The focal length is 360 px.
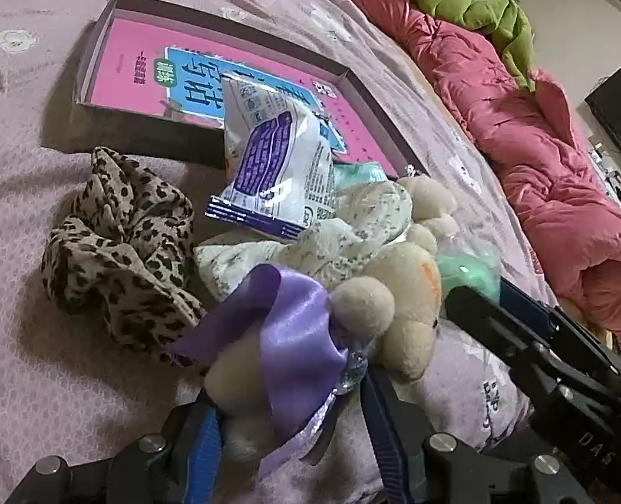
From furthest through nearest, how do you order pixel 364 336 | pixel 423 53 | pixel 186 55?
pixel 423 53 → pixel 186 55 → pixel 364 336

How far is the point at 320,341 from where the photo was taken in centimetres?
9.3

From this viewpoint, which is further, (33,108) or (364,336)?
(33,108)

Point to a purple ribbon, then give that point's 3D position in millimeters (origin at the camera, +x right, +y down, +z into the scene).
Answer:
(297, 340), at (-3, 22, 90)

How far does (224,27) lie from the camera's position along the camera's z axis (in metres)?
0.332

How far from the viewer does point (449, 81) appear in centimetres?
87.3

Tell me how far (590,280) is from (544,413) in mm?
671

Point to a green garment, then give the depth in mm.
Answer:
(468, 5), 916 mm

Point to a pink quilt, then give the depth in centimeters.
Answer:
[539,152], 73.3 centimeters

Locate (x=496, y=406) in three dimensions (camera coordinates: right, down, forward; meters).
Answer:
(0.175, 0.139, 0.281)

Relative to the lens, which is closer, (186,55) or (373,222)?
(373,222)

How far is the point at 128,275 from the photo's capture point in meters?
0.106

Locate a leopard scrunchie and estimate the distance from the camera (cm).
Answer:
[126,252], 11.3 cm

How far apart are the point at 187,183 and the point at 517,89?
42.92 inches

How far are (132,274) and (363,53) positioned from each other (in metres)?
0.643

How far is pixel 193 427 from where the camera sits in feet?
0.263

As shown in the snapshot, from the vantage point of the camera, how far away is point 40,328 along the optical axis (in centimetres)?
11.3

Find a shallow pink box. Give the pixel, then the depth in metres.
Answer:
(109, 40), 0.238 metres

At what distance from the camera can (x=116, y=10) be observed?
0.857 ft

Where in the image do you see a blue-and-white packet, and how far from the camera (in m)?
(280, 163), 0.164 m

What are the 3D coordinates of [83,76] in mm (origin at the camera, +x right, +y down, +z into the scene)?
(-133, -108, 166)

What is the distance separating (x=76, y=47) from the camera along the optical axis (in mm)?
213

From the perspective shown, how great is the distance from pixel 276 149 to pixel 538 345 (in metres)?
0.146
